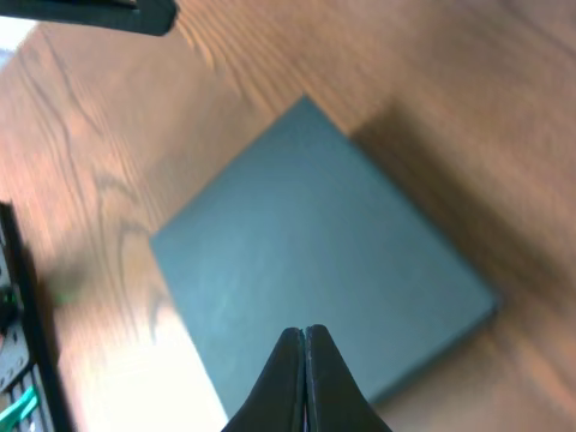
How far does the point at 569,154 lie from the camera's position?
0.928 feet

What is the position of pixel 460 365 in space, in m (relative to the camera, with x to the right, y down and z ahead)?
(0.125, 0.108, 0.278)

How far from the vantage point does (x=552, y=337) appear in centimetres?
25.7

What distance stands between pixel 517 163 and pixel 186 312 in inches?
11.06

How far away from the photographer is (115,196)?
1.680 feet

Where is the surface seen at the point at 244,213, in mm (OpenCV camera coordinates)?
(-33, -2, 300)

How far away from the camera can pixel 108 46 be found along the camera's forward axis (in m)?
0.632

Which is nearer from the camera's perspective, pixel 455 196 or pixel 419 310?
pixel 419 310

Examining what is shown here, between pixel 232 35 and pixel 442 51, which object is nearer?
pixel 442 51

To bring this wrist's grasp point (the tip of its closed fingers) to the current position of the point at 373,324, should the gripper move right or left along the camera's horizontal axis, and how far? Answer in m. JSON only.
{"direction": "right", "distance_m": 0.049}

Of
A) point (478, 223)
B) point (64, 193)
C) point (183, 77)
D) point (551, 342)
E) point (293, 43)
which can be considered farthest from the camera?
point (64, 193)

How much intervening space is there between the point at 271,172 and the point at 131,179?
0.927 ft

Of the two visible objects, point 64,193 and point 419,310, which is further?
point 64,193

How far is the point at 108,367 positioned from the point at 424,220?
0.379 m

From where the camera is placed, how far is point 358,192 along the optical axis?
0.261 metres

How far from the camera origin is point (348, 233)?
256 millimetres

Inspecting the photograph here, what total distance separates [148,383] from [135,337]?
5.3 centimetres

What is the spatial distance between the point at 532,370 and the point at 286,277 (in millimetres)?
178

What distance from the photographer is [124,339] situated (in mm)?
435

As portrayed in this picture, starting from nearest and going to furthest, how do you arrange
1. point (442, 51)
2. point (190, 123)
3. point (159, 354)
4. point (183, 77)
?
point (442, 51), point (159, 354), point (190, 123), point (183, 77)

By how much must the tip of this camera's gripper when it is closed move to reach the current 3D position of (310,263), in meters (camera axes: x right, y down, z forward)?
(0.013, -0.003, 0.167)

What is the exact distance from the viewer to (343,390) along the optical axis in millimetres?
66

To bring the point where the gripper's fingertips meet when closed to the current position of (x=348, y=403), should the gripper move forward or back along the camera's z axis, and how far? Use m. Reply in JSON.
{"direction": "back", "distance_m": 0.032}

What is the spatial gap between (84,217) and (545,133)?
534mm

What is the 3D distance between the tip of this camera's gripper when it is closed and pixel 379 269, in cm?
15.4

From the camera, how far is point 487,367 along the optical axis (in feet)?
0.884

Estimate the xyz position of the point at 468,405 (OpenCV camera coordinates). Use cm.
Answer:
(12.7, 13.3, 26.8)
